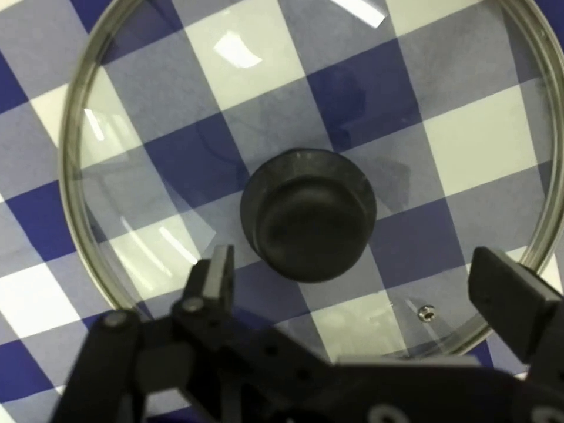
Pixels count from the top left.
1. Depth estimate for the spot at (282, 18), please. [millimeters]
190 mm.
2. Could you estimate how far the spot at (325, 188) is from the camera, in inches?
Roughly 6.3 in.
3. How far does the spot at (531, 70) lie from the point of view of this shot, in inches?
The camera is 7.5 in from the spot at (531, 70).
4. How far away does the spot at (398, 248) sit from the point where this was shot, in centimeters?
Roughly 22.2 cm from the viewpoint.
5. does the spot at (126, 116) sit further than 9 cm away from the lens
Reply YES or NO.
YES
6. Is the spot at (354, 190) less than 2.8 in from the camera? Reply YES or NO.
NO
